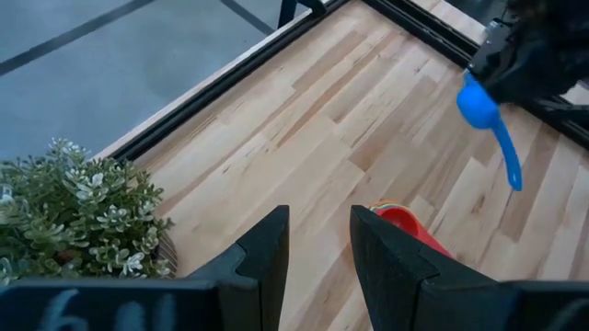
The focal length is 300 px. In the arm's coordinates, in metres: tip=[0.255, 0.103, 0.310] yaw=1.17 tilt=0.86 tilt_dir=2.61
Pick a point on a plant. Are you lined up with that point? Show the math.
Plant: at (83, 229)
Where the gripper would land if lowered vertically: (267, 300)
Gap right in the image: about -0.143 m
Gap up in the image: about 0.025 m
Image right, in the arm's axes = (cos(yaw), sin(yaw)) = (cos(1.17), sin(1.17)) = (0.390, 0.921)
Image up, in the arm's axes = (-sin(yaw), cos(yaw)) = (-0.921, 0.390)
Move = gap right * image right + gap up * image up = -0.143 * (0.390, 0.921) + 0.025 * (-0.921, 0.390) = (-0.079, -0.122) m
Goal = tip + move = (0.255, 0.103) + (-0.079, -0.122) = (0.176, -0.019) m
Length of the move = sqrt((-0.079)^2 + (-0.122)^2) = 0.145 m
Lined up (within 0.02 m)? 0.145 >= 0.02, so no
